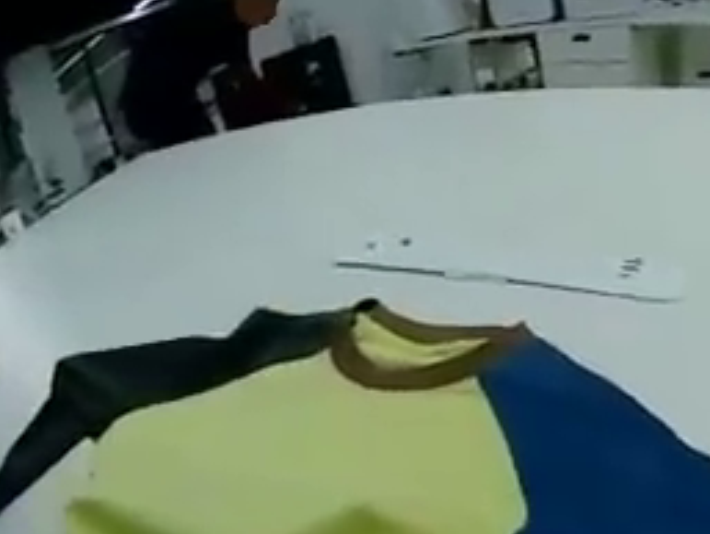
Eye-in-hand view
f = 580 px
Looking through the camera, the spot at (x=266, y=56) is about 114 inches away.
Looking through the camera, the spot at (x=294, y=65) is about 107 inches away.
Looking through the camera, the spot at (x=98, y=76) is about 221 inches away.
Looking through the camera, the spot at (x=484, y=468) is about 10 inches away.
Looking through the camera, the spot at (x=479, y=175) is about 24 inches away.
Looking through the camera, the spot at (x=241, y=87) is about 97 inches away.
